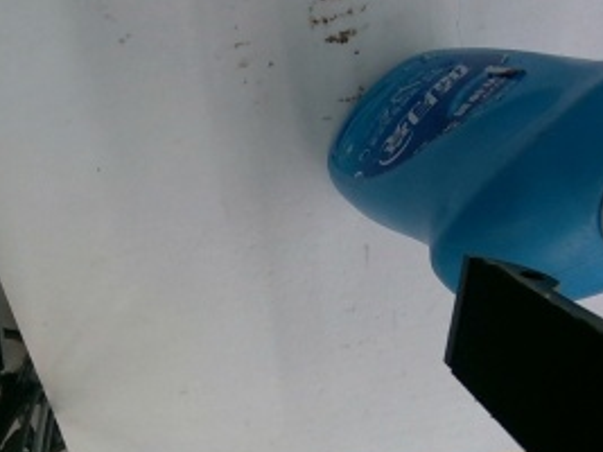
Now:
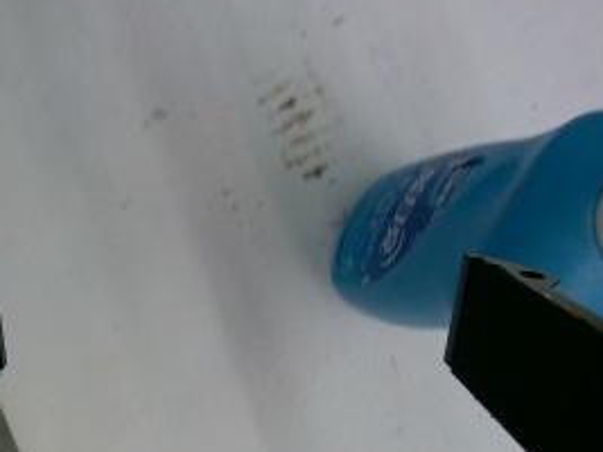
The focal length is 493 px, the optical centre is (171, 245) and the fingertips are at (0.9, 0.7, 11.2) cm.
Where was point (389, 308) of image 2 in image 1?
[375, 207]
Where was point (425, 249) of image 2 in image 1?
[428, 161]
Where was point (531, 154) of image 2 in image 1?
[579, 89]
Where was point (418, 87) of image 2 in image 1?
out of view
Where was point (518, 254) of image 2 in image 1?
[517, 201]
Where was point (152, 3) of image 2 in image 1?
out of view
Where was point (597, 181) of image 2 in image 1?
out of view
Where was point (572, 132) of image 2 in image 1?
out of view
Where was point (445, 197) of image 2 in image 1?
[468, 108]
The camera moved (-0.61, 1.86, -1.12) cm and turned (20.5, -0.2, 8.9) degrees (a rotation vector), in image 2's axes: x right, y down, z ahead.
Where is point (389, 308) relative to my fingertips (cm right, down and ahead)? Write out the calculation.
Match in image 1: (375, 207)
Lens distortion: small
Corrected for the turn = (375, 207) rotated by (-20.5, 0.2, -8.9) degrees = (388, 354)
Disparity in y = 354 − 308 = 46 px
Pixels from centre = 354 − 245 = 109 px
Depth = (focal length × move down − pixels from centre × move ahead) ÷ disparity = (493 × 1.86 − 109 × (-1.12)) ÷ 46 = (916.98 − (-122.08)) ÷ 46 = 1039.06 ÷ 46 = 22.6 cm
Right of the camera = (x − centre x) × depth ÷ focal length = (389 − 171) × 22.6 ÷ 493 = 10.0 cm
Down from the camera = (y − centre y) × depth ÷ focal length = (308 − 245) × 22.6 ÷ 493 = 2.9 cm
From the fingertips = (right, down, depth) − fingertips = (10.0, 2.9, 22.6) − (0.9, 0.7, 11.2) = (9.1, 2.2, 11.4) cm
Between the fingers? no
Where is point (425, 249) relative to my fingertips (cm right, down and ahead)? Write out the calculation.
Match in image 1: (428, 161)
Lens distortion: small
Corrected for the turn = (428, 161) rotated by (-20.5, 0.2, -8.9) degrees = (425, 300)
Disparity in y = 300 − 249 = 51 px
Pixels from centre = 300 − 245 = 55 px
Depth = (focal length × move down − pixels from centre × move ahead) ÷ disparity = (493 × 1.86 − 55 × (-1.12)) ÷ 51 = (916.98 − (-61.6)) ÷ 51 = 978.58 ÷ 51 = 19.2 cm
Right of the camera = (x − centre x) × depth ÷ focal length = (425 − 171) × 19.2 ÷ 493 = 9.9 cm
Down from the camera = (y − centre y) × depth ÷ focal length = (249 − 245) × 19.2 ÷ 493 = 0.2 cm
From the fingertips = (right, down, depth) − fingertips = (9.9, 0.2, 19.2) − (0.9, 0.7, 11.2) = (9.0, -0.5, 8.0) cm
Between the fingers? no
